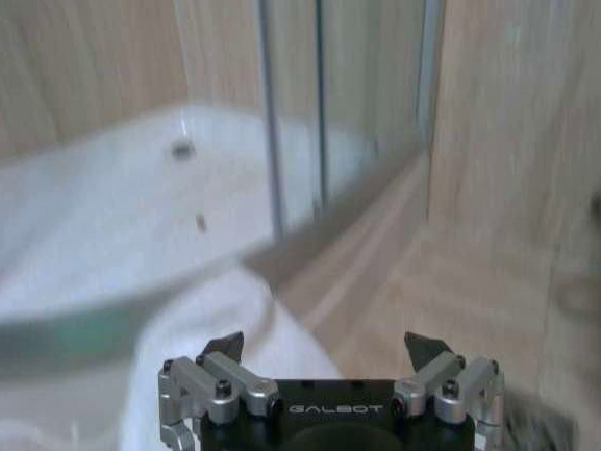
1. What's the distance to the towel near (219, 306) from the camera position?
I'd estimate 365 millimetres.
2. Is it the shower tray near (85, 215) or the spot at (259, 444) that's farther from the camera?
The shower tray near (85, 215) is further away.
3. distance camera the spot at (18, 280)
Approximately 568 millimetres.
4. Is the spot at (375, 35) in excess of 1100 millimetres from the lens? Answer yes or no.
no
5. camera to the spot at (267, 360) distance pls
Close to 326 millimetres.
6. Could you estimate how far the spot at (346, 33) is from the camera?
801 millimetres, roughly.
7. Is the spot at (125, 326) more than 800 millimetres from where the picture was taken? Answer yes or no.
no
